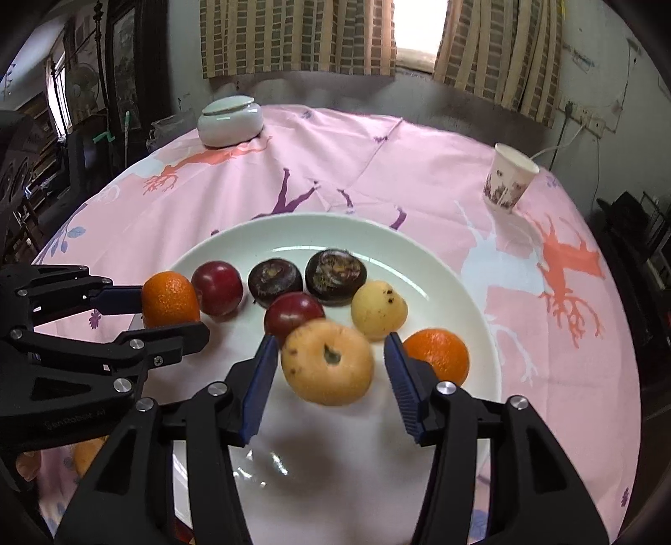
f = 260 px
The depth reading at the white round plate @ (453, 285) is 18.1 cm.
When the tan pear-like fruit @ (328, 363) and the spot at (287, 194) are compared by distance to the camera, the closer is the tan pear-like fruit @ (328, 363).
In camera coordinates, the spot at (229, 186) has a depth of 30.9 cm.
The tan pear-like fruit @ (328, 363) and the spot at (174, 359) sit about 7.3 cm from each other.
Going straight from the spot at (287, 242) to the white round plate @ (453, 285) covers 14.1 cm.
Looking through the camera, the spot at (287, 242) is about 21.9 cm away.
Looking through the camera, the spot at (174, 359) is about 10.0 cm away.
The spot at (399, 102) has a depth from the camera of 83.5 cm.
